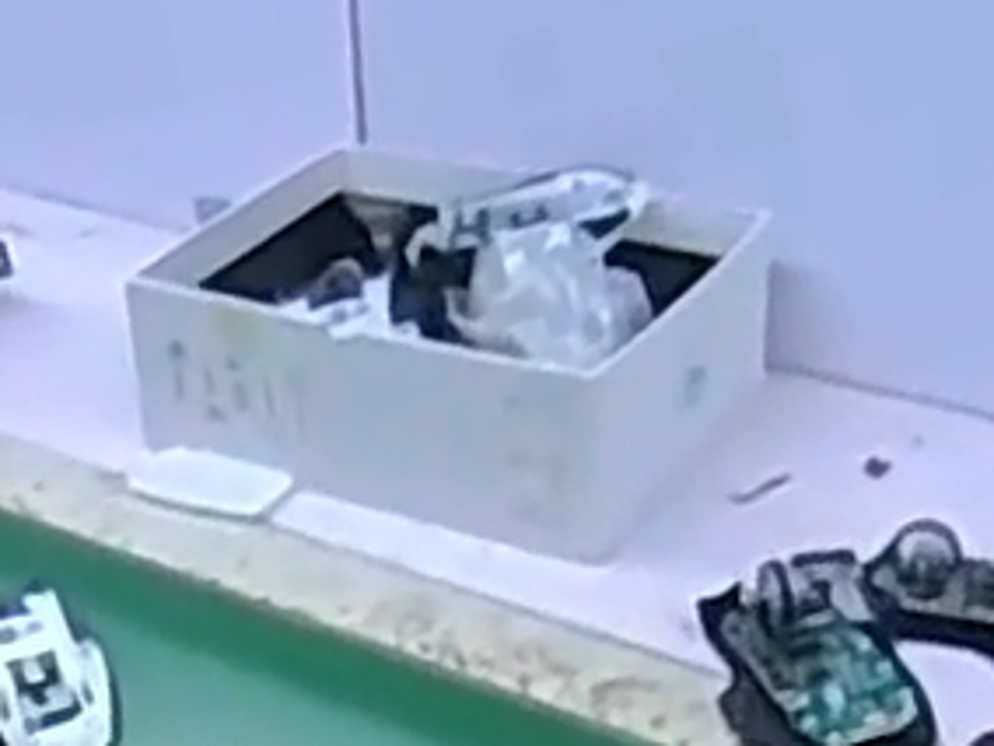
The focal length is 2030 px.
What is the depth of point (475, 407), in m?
0.900
